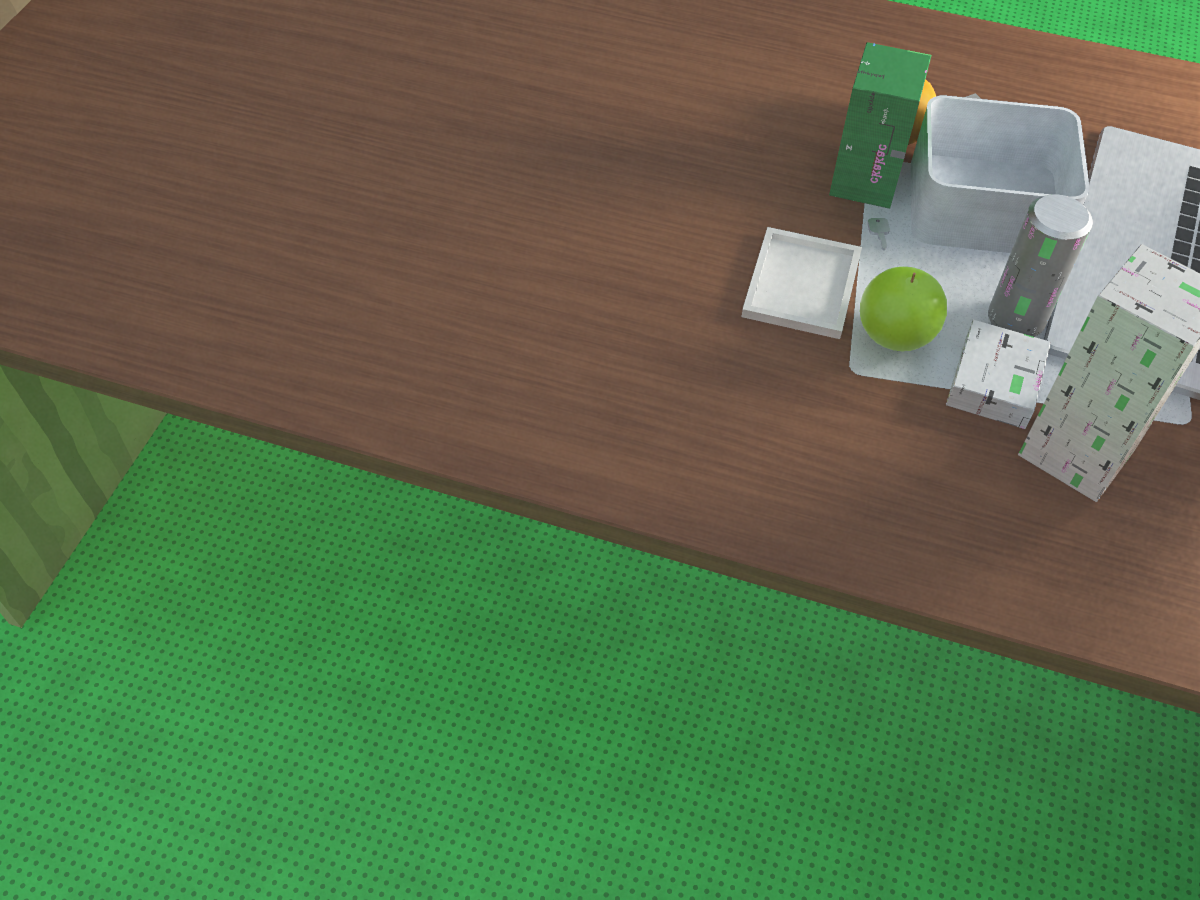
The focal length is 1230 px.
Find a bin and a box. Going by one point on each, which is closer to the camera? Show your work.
Bin: pixel (994, 161), depth: about 125.7 cm
Box: pixel (999, 374), depth: about 106.2 cm
Depths: 106.2 < 125.7
Closer to the camera: box
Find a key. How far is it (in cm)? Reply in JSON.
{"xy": [879, 229], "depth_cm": 119.7}
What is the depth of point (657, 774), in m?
1.60
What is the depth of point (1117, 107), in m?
1.31
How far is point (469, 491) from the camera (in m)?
1.03
